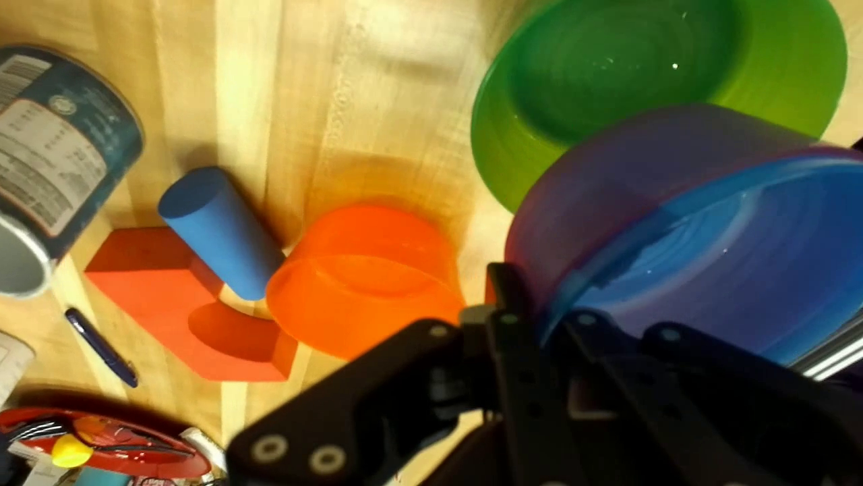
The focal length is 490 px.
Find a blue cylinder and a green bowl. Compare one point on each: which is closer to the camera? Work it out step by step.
Blue cylinder: at (205, 211), depth ≈ 25.4 cm
Green bowl: at (607, 59), depth ≈ 20.8 cm
Comparison: 20.8 < 25.4
Closer to the camera: green bowl
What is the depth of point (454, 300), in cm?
27.8
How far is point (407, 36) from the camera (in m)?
0.209
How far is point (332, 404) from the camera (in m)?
0.093
